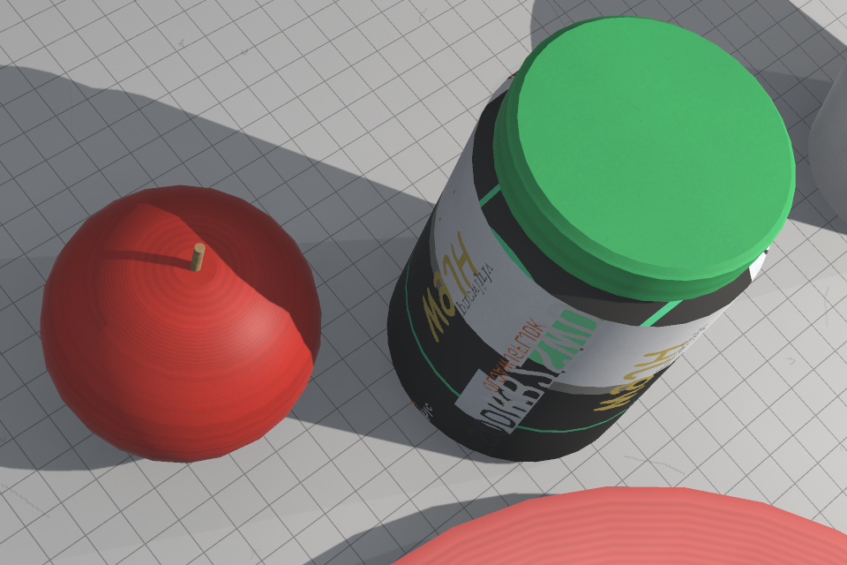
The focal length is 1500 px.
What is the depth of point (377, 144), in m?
0.46
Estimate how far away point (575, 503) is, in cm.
40.4
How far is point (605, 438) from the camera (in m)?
0.44
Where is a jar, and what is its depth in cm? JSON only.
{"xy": [588, 236], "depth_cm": 32.2}
